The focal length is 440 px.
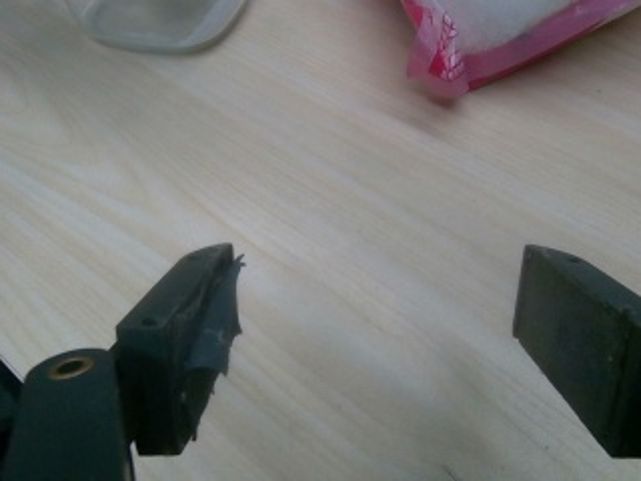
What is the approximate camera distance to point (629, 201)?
0.480ft

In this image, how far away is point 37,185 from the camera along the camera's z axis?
0.546ft

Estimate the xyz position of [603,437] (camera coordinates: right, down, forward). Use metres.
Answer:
(0.046, 0.032, 0.069)

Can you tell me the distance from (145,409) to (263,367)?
66 mm

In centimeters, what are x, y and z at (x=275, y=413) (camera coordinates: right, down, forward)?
(-1.3, 4.8, 12.2)

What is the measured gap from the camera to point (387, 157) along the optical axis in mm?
162

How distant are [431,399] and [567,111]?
125 mm

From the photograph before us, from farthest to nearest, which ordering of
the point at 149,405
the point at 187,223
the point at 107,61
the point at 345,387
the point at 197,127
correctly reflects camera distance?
the point at 107,61 > the point at 197,127 > the point at 187,223 > the point at 345,387 > the point at 149,405

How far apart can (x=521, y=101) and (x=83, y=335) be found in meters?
0.179

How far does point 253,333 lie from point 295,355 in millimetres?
15

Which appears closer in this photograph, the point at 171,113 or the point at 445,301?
the point at 445,301

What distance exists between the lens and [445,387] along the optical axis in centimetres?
12.2

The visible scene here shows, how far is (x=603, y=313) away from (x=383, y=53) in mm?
154

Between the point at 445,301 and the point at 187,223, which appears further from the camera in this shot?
the point at 187,223

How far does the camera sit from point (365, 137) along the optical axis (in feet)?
0.548

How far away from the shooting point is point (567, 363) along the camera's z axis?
7.8 cm

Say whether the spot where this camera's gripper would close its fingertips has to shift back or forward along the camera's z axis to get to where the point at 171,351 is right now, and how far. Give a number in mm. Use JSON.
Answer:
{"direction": "back", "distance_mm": 49}

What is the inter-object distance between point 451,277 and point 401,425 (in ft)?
0.156

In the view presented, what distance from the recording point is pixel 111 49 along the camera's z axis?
201mm

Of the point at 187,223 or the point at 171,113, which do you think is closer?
the point at 187,223

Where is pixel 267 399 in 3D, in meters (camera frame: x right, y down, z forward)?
(-0.015, 0.045, 0.124)

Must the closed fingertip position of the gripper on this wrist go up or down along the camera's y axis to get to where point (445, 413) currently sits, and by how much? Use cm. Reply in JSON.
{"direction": "down", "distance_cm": 4.1}

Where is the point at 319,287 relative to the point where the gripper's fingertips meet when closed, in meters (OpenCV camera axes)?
(-0.013, 0.008, 0.027)

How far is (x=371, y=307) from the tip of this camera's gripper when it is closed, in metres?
0.027

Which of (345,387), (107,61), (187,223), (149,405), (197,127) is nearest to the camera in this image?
(149,405)

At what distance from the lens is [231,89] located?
0.184m

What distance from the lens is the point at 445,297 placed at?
135 millimetres
